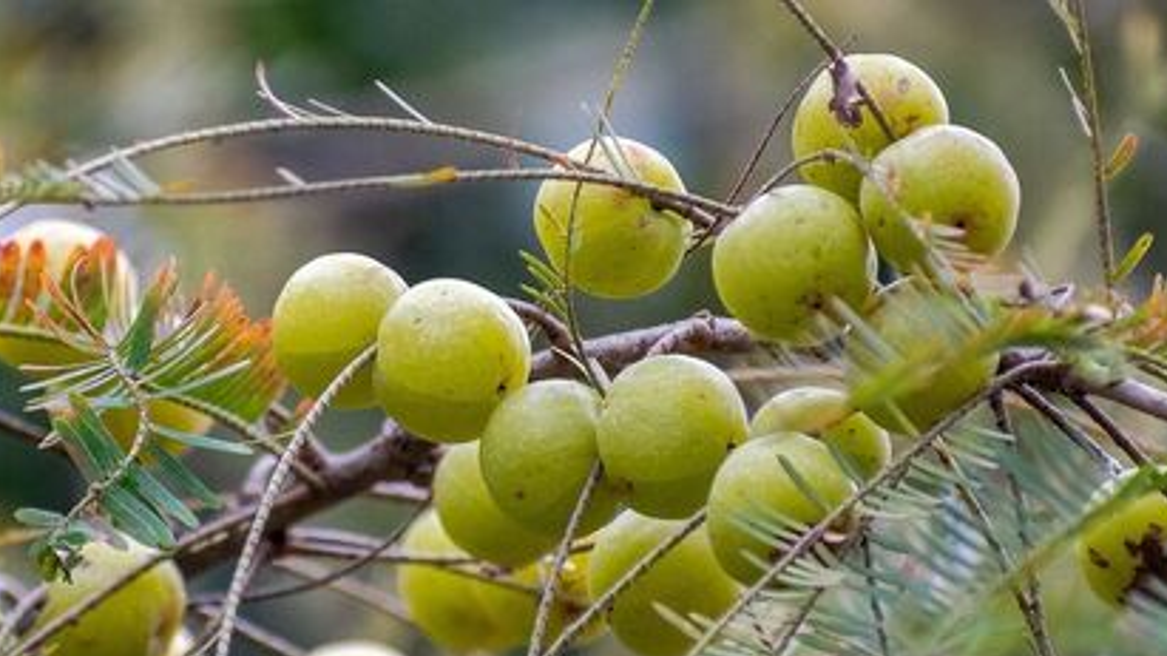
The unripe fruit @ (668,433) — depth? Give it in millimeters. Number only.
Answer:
494
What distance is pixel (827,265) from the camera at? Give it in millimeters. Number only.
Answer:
484
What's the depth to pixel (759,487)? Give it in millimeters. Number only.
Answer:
473
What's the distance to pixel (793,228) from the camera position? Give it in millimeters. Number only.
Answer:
485
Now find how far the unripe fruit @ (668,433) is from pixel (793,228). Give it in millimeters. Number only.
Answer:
38
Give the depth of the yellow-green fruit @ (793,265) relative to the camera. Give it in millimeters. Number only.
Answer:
484
